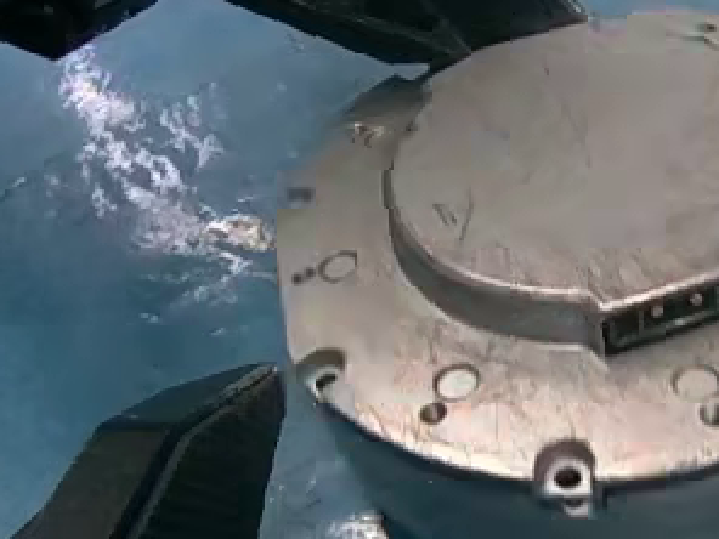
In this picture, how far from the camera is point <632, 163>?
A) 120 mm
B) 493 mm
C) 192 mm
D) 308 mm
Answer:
A) 120 mm
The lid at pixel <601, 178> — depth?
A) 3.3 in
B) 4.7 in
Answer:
B) 4.7 in
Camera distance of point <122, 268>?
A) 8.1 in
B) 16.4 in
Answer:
A) 8.1 in
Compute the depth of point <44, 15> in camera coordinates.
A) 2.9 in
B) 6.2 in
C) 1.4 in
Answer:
B) 6.2 in
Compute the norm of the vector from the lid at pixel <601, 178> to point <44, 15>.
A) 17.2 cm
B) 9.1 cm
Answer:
B) 9.1 cm
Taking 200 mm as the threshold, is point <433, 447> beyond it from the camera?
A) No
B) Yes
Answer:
A) No
